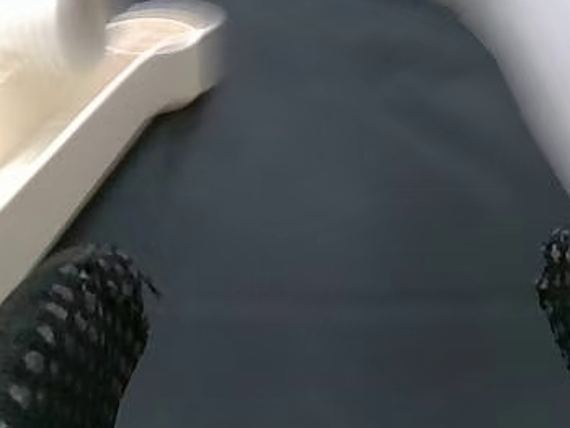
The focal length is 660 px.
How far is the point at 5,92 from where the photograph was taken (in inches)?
11.49

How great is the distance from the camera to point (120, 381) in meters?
0.085

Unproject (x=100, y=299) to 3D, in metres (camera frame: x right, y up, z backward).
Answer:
(-0.023, -0.011, -0.083)

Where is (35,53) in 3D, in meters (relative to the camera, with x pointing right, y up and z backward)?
(-0.115, 0.074, -0.304)

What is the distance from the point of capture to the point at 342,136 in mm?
359

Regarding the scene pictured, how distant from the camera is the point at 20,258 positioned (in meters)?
0.232

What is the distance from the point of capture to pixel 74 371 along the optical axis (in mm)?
73

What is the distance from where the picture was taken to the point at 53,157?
260mm

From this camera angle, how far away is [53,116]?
32.0 cm

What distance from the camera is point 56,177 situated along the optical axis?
0.861 ft

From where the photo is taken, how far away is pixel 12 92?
29.5 cm
